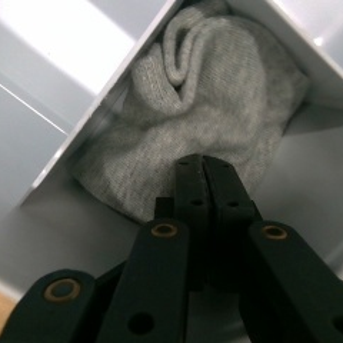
Looking at this photo, is the point at x=313, y=36 or the point at x=255, y=157 farther from where the picture was taken?
The point at x=313, y=36.
Looking at this photo, is the bunched grey sock at pixel x=209, y=113 or the point at x=137, y=263 farther from where the picture was taken?
The bunched grey sock at pixel x=209, y=113.
Looking at this photo, is the point at x=205, y=36 or the point at x=116, y=19 farther from where the picture was taken?
The point at x=116, y=19.
Looking at this photo, is the point at x=1, y=186 or the point at x=73, y=50 farther from where the picture was taken?
The point at x=73, y=50.
distance from the point at x=73, y=50 to the point at x=205, y=36 in cm? Round it. Write numbers in words.
Six centimetres.
